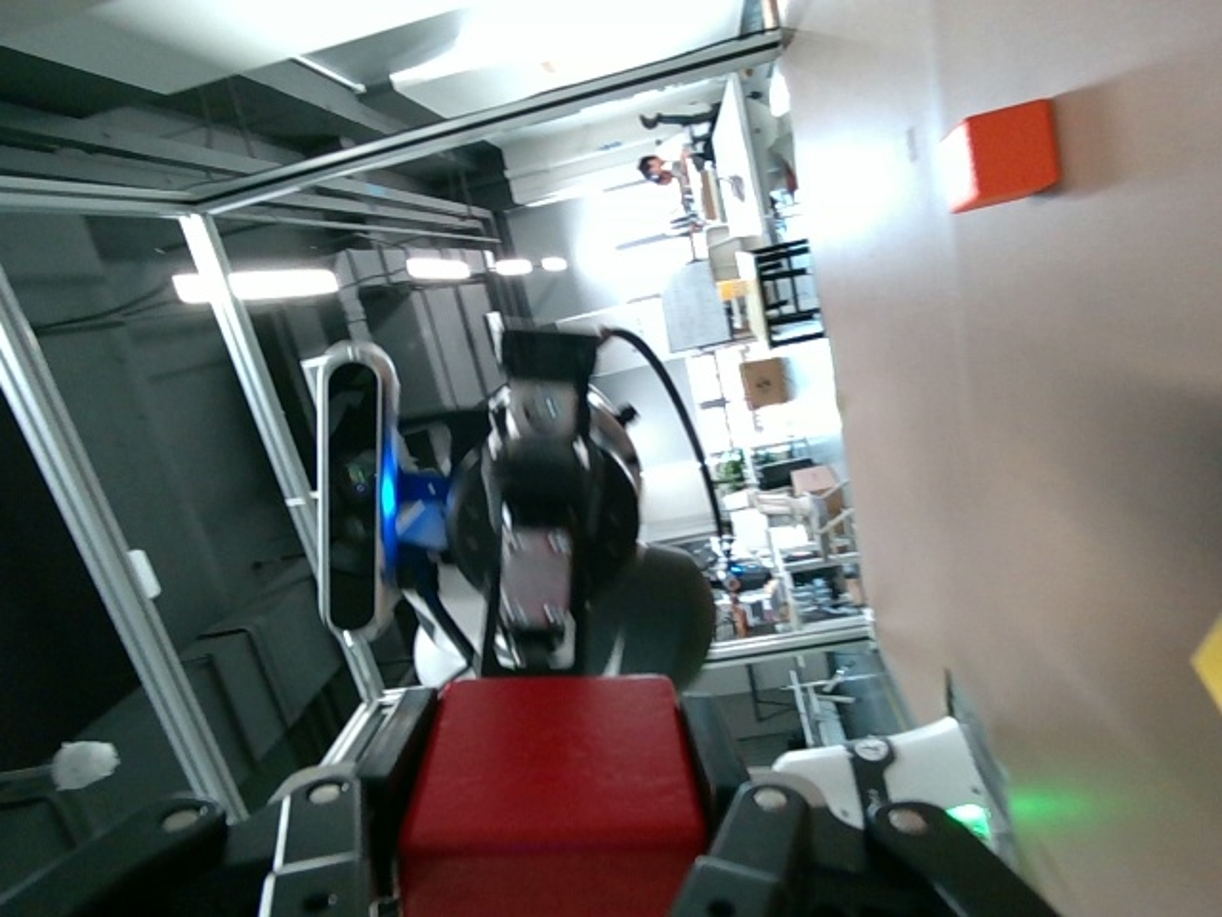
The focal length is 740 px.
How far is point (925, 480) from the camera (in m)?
0.892
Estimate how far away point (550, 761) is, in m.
0.132
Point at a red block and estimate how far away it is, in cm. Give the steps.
Location: (558, 801)
Endpoints: (412, 799), (697, 795)
Span in the image = √((697 - 412)² + (799 - 795)²) = 285 px
Actual span ≈ 4.8 cm
Depth = focal length · actual span / span in the image = 740 · 4.8 / 285 = 12.5 cm
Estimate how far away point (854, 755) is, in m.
0.916
